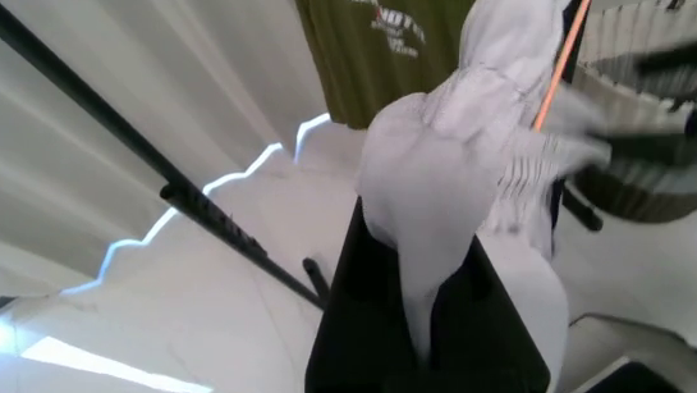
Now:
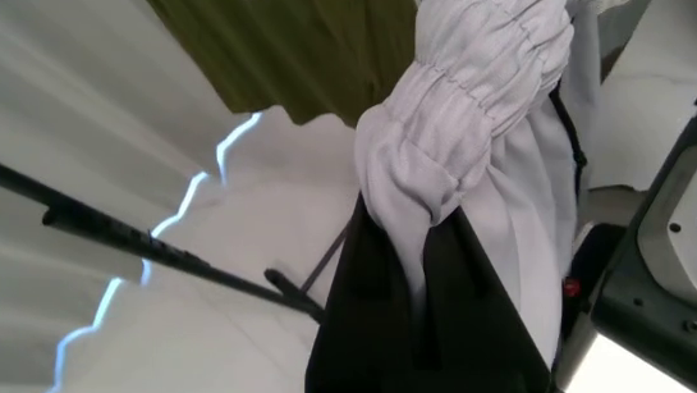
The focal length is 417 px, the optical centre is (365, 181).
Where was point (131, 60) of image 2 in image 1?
[258, 29]
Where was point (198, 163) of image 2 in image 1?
[279, 134]
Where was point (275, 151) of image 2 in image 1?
[351, 149]
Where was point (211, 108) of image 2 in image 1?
[310, 94]
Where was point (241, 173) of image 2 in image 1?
[313, 156]
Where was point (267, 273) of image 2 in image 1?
[306, 262]
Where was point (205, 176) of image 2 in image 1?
[280, 147]
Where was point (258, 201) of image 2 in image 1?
[320, 190]
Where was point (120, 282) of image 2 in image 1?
[177, 213]
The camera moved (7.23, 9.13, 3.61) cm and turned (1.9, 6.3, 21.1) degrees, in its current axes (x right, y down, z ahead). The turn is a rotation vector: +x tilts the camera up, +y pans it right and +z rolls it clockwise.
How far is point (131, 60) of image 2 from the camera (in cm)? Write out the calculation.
In image 1: (258, 29)
Lens distortion: small
Without the rotation = (258, 29) rotated by (-1.9, -6.3, -21.1) degrees = (162, 97)
Parallax in y = 97 - 60 = 37 px
Pixels from centre = 97 - 181 = -84 px
Depth = (focal length * move down - pixels from centre * move ahead) / parallax = (417 * 9.13 - (-84) * 3.61) / 37 = (3807.21 - (-303.24)) / 37 = 4110.45 / 37 = 111.1 cm
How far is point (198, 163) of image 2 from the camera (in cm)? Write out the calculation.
In image 1: (279, 134)
Lens distortion: small
Without the rotation = (279, 134) rotated by (-1.9, -6.3, -21.1) degrees = (222, 190)
Parallax in y = 190 - 163 = 27 px
Pixels from centre = 190 - 181 = 9 px
Depth = (focal length * move down - pixels from centre * move ahead) / parallax = (417 * 9.13 - 9 * 3.61) / 27 = (3807.21 - 32.49) / 27 = 3774.72 / 27 = 139.8 cm
